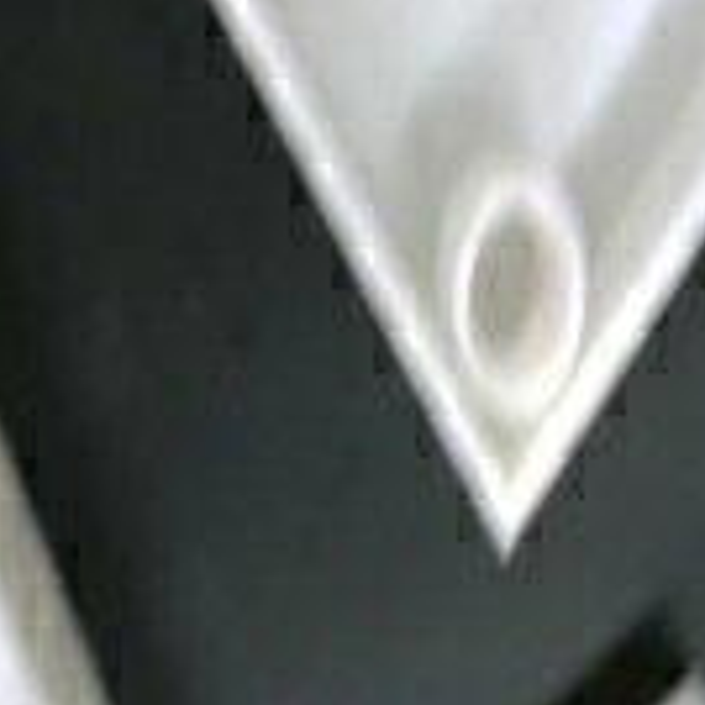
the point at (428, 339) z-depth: 222 mm
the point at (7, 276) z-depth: 217 mm
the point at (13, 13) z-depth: 209 mm
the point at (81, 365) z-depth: 222 mm
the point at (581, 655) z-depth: 249 mm
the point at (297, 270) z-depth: 225 mm
